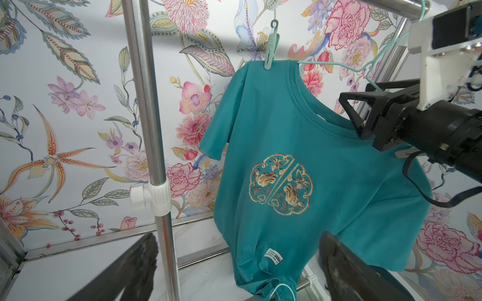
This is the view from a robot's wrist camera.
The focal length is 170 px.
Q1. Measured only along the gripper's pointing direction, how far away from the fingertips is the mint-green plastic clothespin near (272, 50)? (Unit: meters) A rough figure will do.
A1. 0.32 m

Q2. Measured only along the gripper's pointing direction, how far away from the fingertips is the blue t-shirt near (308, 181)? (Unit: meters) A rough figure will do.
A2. 0.23 m

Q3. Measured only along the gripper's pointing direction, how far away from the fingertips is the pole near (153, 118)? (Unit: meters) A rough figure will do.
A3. 0.11 m

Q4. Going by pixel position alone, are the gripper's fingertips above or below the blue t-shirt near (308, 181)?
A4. below

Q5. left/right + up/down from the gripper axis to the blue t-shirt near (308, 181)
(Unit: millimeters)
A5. right 149 mm / down 135 mm

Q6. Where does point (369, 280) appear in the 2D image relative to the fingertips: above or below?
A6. below

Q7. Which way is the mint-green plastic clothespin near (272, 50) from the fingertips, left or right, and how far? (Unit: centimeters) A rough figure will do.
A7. right 7 cm

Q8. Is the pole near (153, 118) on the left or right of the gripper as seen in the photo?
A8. left

